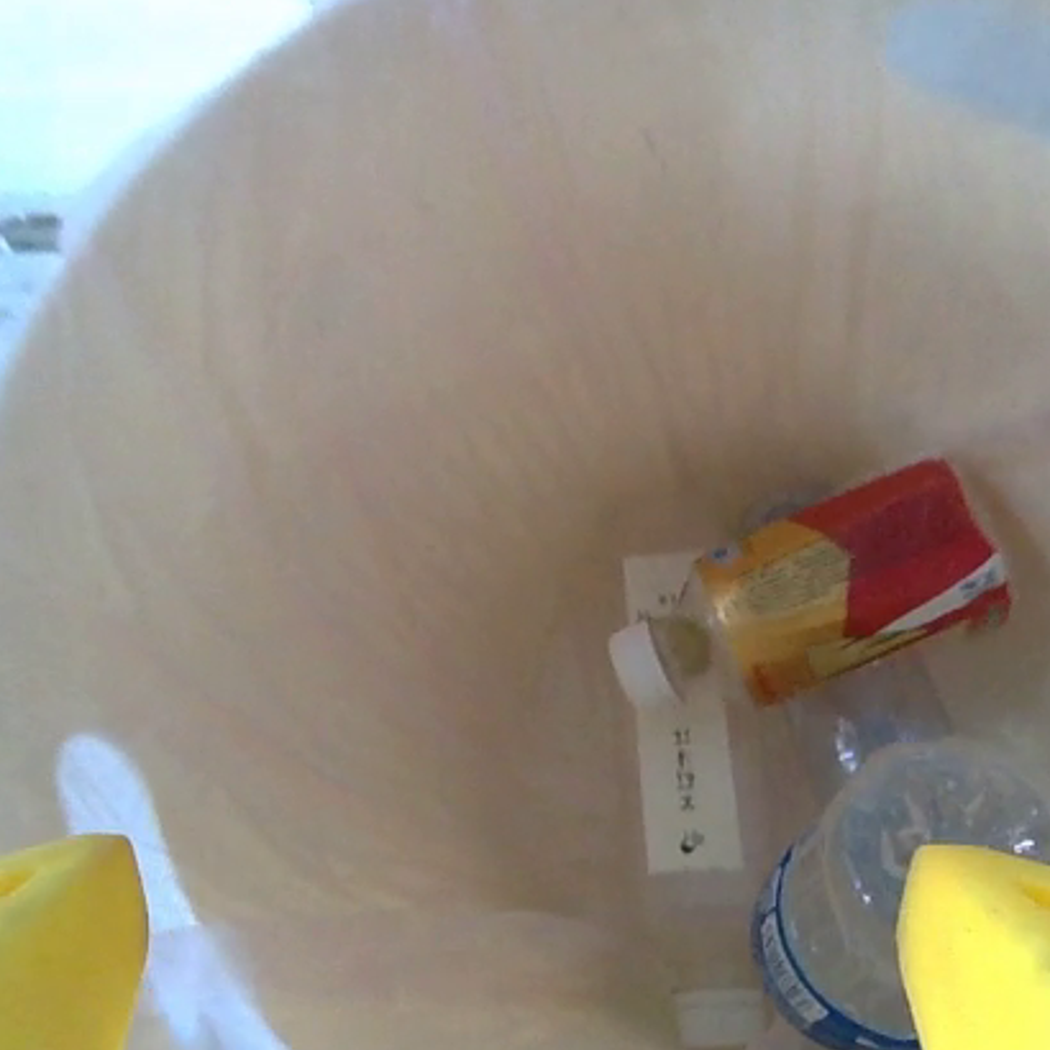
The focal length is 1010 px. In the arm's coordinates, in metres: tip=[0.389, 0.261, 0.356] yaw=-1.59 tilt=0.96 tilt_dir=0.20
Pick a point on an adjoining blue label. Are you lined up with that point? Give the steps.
Adjoining blue label: pixel (800, 1002)
Where the gripper would land if lowered straight down: (768, 1005)
Gap right in the image ≈ 0.011 m
Gap up in the image ≈ -0.001 m
Image right, in the arm's axes = (cos(yaw), sin(yaw)) = (cos(-1.59), sin(-1.59)) = (-0.019, -1.000)
Image up, in the arm's axes = (-sin(yaw), cos(yaw)) = (1.000, -0.019)
Move = gap right * image right + gap up * image up = 0.011 * (-0.019, -1.000) + (-0.001) * (1.000, -0.019) = (-0.001, -0.011) m
Target = tip + move = (0.389, 0.261) + (-0.001, -0.011) = (0.388, 0.250) m
Length of the move = sqrt((-0.001)^2 + (-0.011)^2) = 0.011 m
Lined up (within 0.02 m)? 0.011 < 0.02, so yes
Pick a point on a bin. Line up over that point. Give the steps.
Bin: pixel (674, 203)
Where the gripper would land if lowered straight down: (768, 1005)
Gap right in the image ≈ 0.007 m (measured in the arm's xy plane; from this camera angle, the point appears left of the landing spot)
Gap up in the image ≈ 0.203 m
Image right, in the arm's axes = (cos(yaw), sin(yaw)) = (cos(-1.59), sin(-1.59)) = (-0.019, -1.000)
Image up, in the arm's axes = (-sin(yaw), cos(yaw)) = (1.000, -0.019)
Move = gap right * image right + gap up * image up = 0.007 * (-0.019, -1.000) + 0.203 * (1.000, -0.019) = (0.203, -0.011) m
Target = tip + move = (0.389, 0.261) + (0.203, -0.011) = (0.592, 0.250) m
Length of the move = sqrt(0.203^2 + (-0.011)^2) = 0.203 m
Lined up before the move (within 0.02 m)? 0.203 >= 0.02, so no
